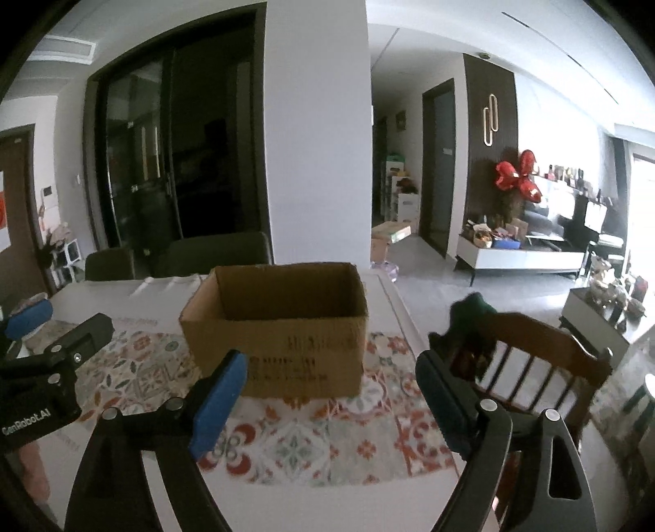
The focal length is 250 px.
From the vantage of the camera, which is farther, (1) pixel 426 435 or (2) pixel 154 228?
(2) pixel 154 228

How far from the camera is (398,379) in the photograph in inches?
14.61

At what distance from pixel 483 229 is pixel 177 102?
2.65m

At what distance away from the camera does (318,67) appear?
1.02 m

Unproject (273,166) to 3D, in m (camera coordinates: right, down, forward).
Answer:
(-0.321, -0.641, 1.277)

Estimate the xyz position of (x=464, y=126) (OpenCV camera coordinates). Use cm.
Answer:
(128.8, -150.9, 186.3)

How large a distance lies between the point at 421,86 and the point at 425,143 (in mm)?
876

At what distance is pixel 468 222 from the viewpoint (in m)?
2.18

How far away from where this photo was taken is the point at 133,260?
29.36 inches

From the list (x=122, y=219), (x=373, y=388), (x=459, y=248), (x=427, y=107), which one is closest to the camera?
(x=373, y=388)

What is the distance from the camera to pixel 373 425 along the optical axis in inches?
11.73

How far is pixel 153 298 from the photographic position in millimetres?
609

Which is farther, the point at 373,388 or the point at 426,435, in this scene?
the point at 373,388

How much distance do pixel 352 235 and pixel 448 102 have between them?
2304mm

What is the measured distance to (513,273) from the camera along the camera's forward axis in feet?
6.93

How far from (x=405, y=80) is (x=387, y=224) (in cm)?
239.6

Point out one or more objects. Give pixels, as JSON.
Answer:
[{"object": "wooden chair", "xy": [545, 357]}]

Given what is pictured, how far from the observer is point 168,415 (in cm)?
6.4
